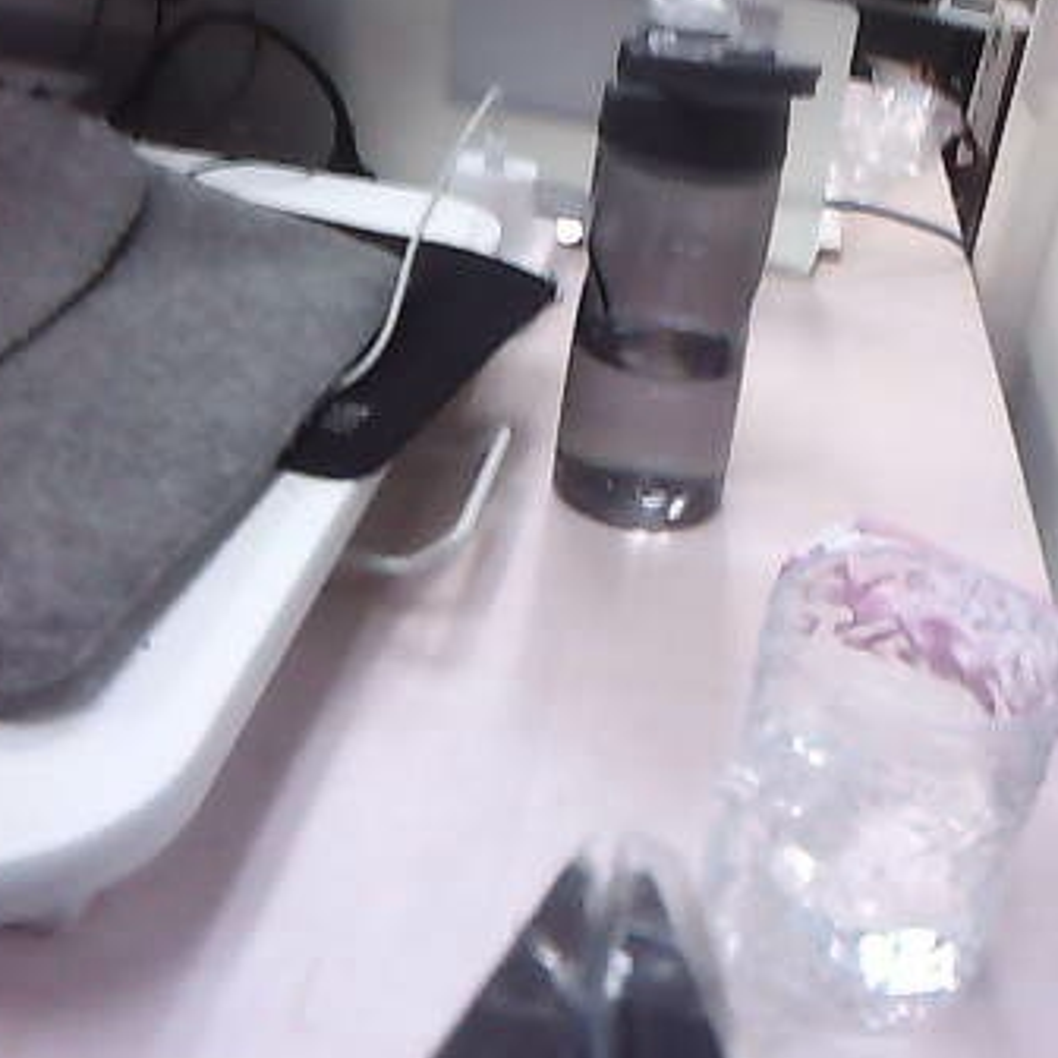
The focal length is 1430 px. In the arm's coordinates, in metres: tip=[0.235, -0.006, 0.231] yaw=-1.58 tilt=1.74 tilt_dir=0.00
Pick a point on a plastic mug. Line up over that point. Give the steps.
Plastic mug: pixel (889, 776)
Spot straight below the gripper: below the picture
Gap right in the picture ≈ 0.055 m
Gap up in the picture ≈ 0.194 m
Picture right, in the arm's axes = (cos(yaw), sin(yaw)) = (cos(-1.58), sin(-1.58)) = (-0.009, -1.000)
Picture up, in the arm's axes = (-sin(yaw), cos(yaw)) = (1.000, -0.009)
Move = gap right × picture right + gap up × picture up = 0.055 × (-0.009, -1.000) + 0.194 × (1.000, -0.009) = (0.194, -0.057) m
Target = tip + move = (0.235, -0.006) + (0.194, -0.057) = (0.429, -0.063) m
Distance to move = √(0.194² + (-0.057)²) = 0.202 m
Lined up before the move (within 0.02 m)? 0.202 ≥ 0.02, so no
